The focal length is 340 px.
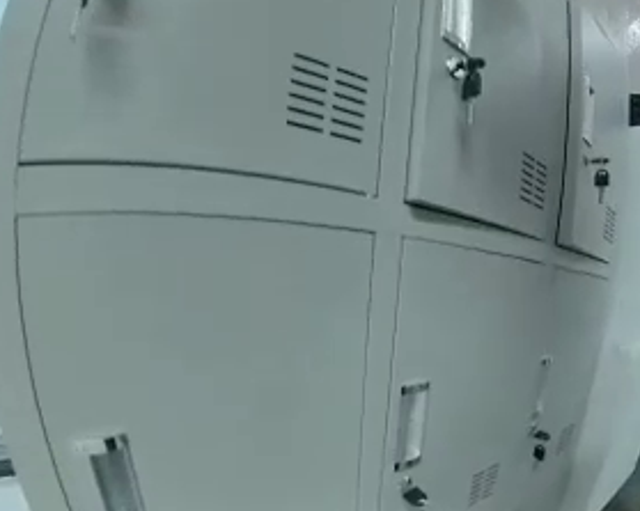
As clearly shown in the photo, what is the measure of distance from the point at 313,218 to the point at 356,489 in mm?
283

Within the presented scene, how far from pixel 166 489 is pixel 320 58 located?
0.367 meters

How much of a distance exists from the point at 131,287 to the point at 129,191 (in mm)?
63

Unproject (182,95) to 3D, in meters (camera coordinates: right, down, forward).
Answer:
(-0.095, -0.113, 0.243)

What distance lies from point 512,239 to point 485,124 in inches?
5.88

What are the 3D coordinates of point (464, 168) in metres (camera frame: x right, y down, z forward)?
(0.148, -0.099, 0.358)

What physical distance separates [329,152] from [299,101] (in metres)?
0.045

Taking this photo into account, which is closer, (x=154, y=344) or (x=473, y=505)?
(x=154, y=344)

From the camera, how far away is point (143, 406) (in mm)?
234

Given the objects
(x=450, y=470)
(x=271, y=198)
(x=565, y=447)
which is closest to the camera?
(x=271, y=198)

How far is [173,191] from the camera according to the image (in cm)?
24.4

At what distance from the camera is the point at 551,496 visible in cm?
54.9

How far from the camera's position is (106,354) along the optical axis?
22.6 cm

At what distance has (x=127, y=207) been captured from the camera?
23.1 centimetres

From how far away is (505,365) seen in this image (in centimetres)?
42.7

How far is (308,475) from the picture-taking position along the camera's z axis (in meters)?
0.291

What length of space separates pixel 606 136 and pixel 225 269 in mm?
700

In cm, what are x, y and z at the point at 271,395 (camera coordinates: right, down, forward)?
(-4.4, 11.5, 27.8)

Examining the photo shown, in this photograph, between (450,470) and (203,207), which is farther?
(450,470)

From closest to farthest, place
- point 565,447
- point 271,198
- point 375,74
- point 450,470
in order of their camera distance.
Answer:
point 271,198 → point 375,74 → point 450,470 → point 565,447

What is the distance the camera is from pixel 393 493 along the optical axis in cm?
33.8

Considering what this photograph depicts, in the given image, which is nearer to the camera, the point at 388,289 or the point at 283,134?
the point at 283,134

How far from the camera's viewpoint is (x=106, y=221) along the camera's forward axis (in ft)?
0.739
